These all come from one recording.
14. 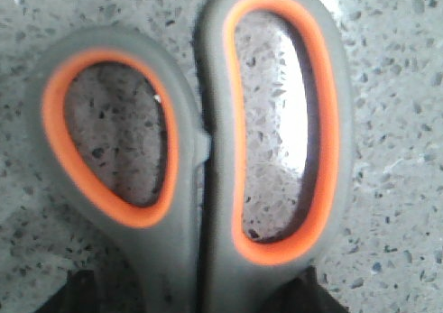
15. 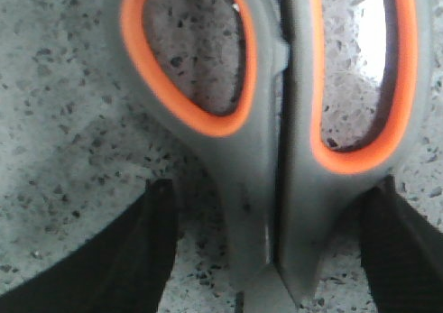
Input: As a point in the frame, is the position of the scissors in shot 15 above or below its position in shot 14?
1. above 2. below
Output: 1
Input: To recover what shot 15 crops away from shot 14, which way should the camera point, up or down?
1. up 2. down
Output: 1
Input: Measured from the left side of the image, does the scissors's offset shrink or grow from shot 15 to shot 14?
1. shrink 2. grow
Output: 1
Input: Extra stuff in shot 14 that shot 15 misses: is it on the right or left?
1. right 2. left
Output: 1
